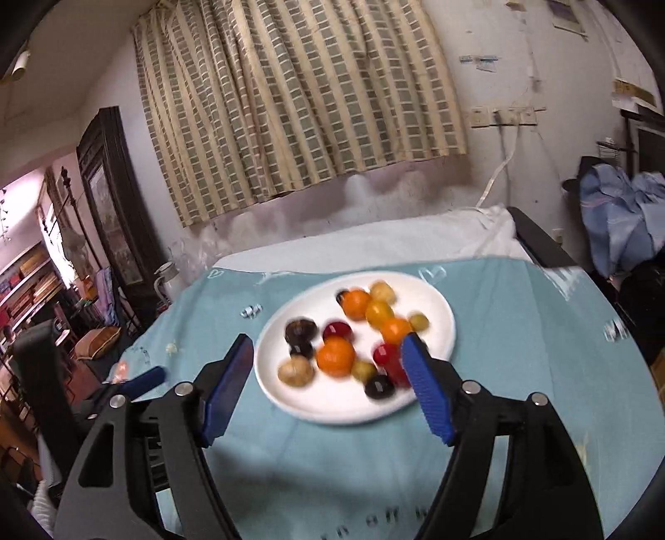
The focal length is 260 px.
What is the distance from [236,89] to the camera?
0.812 metres

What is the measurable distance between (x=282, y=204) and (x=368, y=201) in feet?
1.347

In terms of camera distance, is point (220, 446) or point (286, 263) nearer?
point (220, 446)

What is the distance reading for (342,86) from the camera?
0.766m

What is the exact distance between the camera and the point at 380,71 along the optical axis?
0.727 metres

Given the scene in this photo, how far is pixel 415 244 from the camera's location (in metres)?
0.505

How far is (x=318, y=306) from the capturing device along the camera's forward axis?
0.411 m

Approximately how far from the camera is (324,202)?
1138mm

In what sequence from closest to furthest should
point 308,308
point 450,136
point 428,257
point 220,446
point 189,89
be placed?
point 220,446 < point 308,308 < point 428,257 < point 450,136 < point 189,89

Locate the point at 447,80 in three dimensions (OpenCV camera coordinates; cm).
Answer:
(41.6, -67.2, 63.8)

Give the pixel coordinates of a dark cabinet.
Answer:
(112,195)

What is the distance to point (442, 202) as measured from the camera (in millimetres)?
1005

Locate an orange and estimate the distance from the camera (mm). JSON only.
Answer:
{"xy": [336, 355], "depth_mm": 273}

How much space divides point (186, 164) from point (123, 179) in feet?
1.958

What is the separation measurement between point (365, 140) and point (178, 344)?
2.907 feet

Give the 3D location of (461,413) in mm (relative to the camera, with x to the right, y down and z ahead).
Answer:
(42, 45, 64)

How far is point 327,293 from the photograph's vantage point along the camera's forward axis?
419 mm

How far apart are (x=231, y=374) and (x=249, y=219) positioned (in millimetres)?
1268

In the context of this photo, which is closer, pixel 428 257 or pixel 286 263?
pixel 428 257
